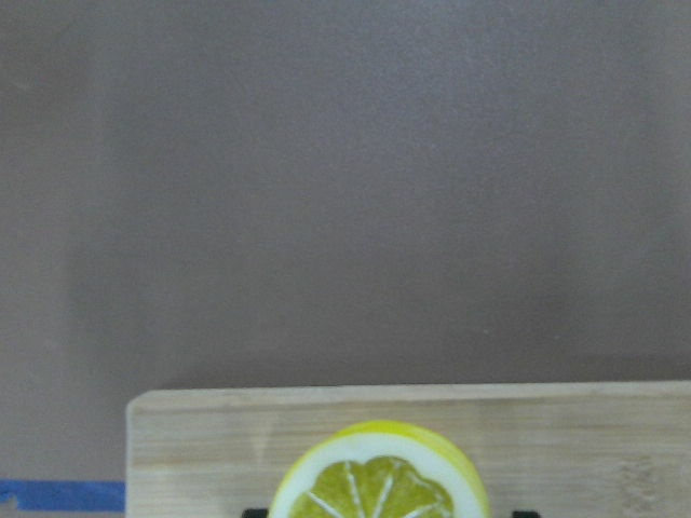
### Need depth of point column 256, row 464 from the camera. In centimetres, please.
15.4 cm

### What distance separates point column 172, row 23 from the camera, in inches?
7.2 in

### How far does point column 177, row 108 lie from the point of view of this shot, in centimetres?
18.0 cm

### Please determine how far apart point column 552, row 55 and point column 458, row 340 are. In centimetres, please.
10.7 cm

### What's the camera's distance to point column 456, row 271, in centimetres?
17.4 cm

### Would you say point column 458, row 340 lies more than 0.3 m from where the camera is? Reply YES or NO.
NO

